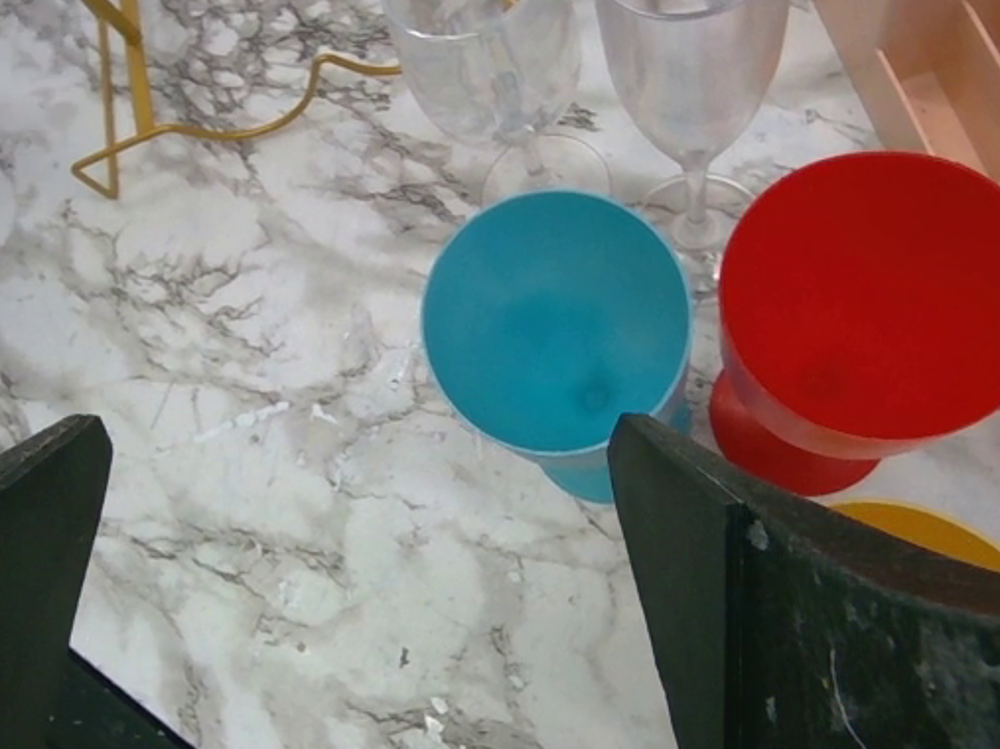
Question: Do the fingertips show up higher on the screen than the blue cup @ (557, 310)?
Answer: no

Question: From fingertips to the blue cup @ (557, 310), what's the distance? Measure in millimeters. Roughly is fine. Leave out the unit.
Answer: 193

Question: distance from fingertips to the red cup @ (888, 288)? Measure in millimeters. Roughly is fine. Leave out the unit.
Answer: 180

